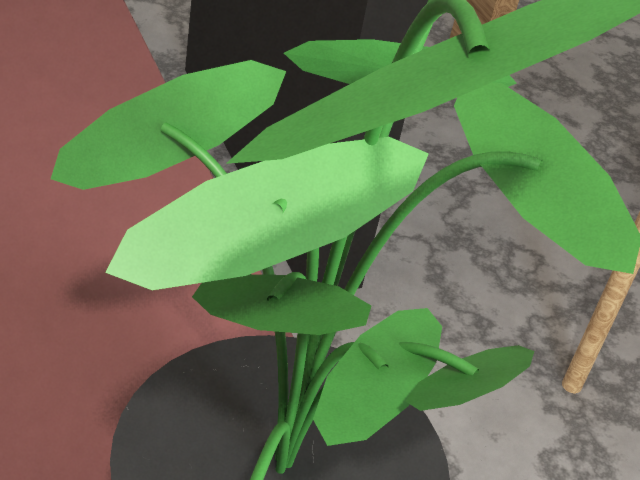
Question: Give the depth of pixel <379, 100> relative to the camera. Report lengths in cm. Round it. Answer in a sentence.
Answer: Pixel <379, 100> lies at roughly 20 cm from the camera.

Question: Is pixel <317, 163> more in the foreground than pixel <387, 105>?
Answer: No.

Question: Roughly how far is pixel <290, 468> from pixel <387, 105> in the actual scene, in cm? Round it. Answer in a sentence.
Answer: The segment joining pixel <290, 468> and pixel <387, 105> has a length of 29 cm.

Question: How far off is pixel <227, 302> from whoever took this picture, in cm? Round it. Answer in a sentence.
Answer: Looking through the camera, pixel <227, 302> is about 33 cm away.

